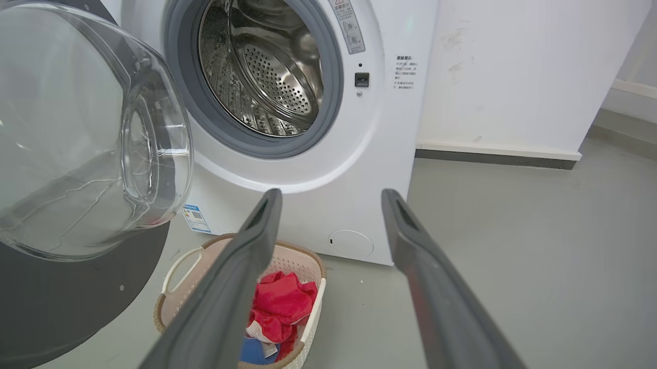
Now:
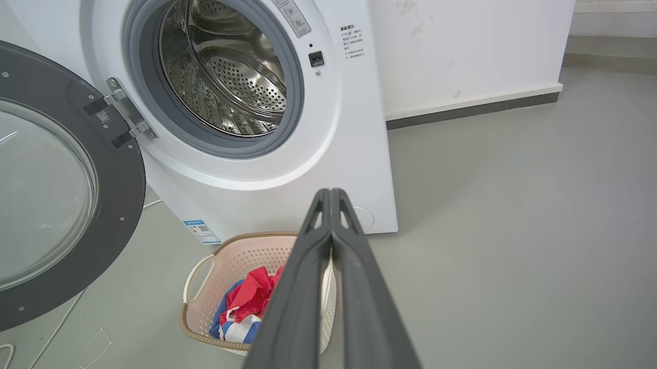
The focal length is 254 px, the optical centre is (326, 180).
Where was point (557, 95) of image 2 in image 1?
[574, 163]
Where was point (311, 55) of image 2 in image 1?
[357, 74]
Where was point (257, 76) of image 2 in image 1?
[287, 73]
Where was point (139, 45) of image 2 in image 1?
[181, 18]
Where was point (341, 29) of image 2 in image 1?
[397, 58]
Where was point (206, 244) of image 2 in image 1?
[194, 231]
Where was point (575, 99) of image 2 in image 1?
[590, 171]
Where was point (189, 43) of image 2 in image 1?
[228, 25]
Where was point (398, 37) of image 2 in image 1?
[435, 70]
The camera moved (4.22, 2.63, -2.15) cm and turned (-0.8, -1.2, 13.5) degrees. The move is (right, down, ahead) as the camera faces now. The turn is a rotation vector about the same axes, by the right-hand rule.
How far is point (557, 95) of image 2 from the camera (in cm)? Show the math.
Match in image 1: (574, 163)
Lens distortion: too large to triangulate
Estimated depth ≈ 94.9 cm
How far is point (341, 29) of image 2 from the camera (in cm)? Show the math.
Match in image 1: (397, 58)
Lens distortion: small
Corrected for the turn = (397, 58) rotated by (0.8, 1.2, -13.5) degrees = (372, 39)
Disparity in x = 372 - 341 = 31 px
Pixels from centre = 372 - 326 = 46 px
Depth = (focal length · move right - pixels from centre · move ahead) / disparity = (254 · 4.22 - 46 · (-2.15)) / 31 = (1071.88 - (-98.9)) / 31 = 1170.78 / 31 = 37.8 cm
